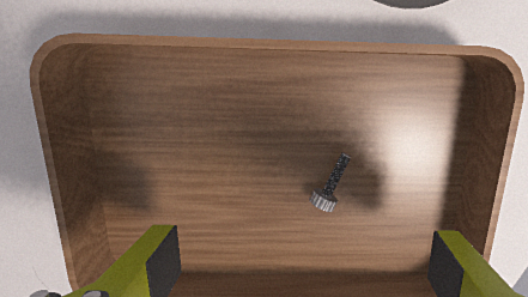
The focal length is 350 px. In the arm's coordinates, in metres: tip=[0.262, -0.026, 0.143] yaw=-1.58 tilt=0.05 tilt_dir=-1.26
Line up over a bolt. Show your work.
Bolt: at (326, 194)
Going straight down, the gripper lands at: (301, 208)
Offset right in the picture ~ 0.013 m
Offset up in the picture ~ 0.012 m
Picture right, in the arm's axes = (cos(yaw), sin(yaw)) = (cos(-1.58), sin(-1.58)) = (-0.009, -1.000)
Picture up, in the arm's axes = (-sin(yaw), cos(yaw)) = (1.000, -0.009)
Move = offset right * picture right + offset up * picture up = 0.013 * (-0.009, -1.000) + 0.012 * (1.000, -0.009) = (0.012, -0.013) m
New position = tip + move = (0.262, -0.026) + (0.012, -0.013) = (0.274, -0.039) m
Length of the move = sqrt(0.012**2 + (-0.013)**2) = 0.018 m
Lined up before moving (within 0.02 m)? 0.018 < 0.02, so yes
